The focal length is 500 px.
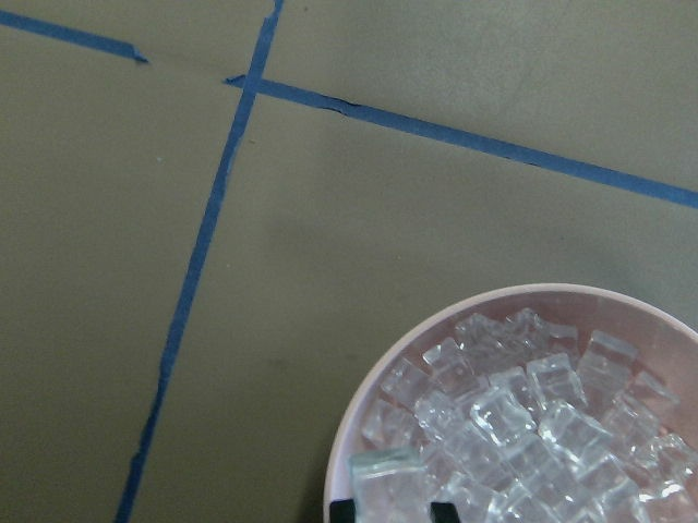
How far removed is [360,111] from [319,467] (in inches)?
9.20

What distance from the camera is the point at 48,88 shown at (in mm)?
347

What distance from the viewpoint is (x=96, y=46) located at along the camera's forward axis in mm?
347

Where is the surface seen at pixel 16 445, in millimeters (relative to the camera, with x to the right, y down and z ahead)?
(-223, 124, 335)

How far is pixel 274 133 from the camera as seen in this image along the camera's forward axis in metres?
0.337

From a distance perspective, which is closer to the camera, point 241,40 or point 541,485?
point 541,485

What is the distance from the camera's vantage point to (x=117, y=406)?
0.333 meters

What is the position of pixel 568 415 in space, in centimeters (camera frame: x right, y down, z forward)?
(11.2, 8.0, 25.9)

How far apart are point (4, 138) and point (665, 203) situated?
0.443 meters

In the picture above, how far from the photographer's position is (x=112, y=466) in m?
0.331

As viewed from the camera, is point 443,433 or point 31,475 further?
point 31,475

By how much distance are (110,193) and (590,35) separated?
0.335 metres

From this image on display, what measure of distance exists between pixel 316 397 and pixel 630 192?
0.788 feet

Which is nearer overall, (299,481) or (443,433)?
(443,433)

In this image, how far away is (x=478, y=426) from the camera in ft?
0.854

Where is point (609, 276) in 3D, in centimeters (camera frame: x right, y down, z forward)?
(16.4, 1.0, 31.9)

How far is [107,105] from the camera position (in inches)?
13.55

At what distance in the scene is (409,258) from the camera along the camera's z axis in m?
0.327

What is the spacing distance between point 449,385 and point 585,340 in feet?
0.251

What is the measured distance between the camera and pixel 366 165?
1.090ft

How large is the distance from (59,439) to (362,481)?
262 mm
